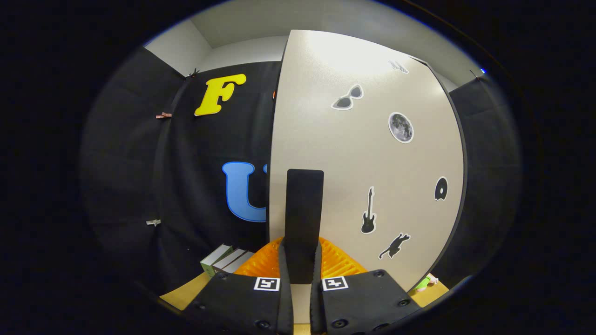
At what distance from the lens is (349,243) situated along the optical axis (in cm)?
14.8

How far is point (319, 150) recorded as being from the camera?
0.15m

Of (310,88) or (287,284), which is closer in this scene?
(287,284)

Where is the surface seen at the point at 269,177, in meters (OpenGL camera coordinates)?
(-0.031, -0.007, -0.158)

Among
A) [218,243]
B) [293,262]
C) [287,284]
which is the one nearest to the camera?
[287,284]

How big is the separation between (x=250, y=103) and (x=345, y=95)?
2.050 ft

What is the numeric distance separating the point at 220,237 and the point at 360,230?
68.9 centimetres

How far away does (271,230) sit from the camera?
150 mm

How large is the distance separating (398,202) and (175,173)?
89.2 cm

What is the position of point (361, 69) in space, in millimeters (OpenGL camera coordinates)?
(93, 172, -161)

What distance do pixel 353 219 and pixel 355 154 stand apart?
8.1cm

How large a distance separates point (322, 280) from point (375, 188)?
124 millimetres

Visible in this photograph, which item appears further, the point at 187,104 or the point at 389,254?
the point at 187,104

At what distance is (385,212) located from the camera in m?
0.15

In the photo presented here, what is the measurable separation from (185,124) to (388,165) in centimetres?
91.4

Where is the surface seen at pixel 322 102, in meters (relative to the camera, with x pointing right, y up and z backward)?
(0.029, 0.093, -0.159)

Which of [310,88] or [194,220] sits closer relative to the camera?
[310,88]

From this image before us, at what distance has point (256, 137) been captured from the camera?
2.052 ft

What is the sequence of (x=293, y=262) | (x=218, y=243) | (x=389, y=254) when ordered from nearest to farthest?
1. (x=293, y=262)
2. (x=389, y=254)
3. (x=218, y=243)

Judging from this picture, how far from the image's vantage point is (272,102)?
64.3 cm

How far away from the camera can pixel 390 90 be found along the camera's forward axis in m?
0.16

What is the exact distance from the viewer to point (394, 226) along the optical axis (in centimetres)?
14.7

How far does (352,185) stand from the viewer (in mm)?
150
